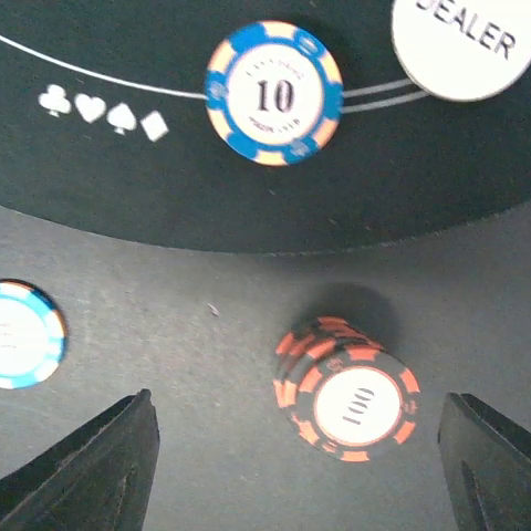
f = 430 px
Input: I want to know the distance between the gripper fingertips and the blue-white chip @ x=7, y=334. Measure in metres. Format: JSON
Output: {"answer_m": 0.118}
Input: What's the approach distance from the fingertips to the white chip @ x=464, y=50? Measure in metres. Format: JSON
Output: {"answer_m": 0.081}
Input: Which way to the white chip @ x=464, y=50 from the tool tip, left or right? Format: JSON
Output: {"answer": "right"}
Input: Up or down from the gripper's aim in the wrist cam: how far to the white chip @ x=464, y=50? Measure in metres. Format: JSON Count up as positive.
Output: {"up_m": 0.074}
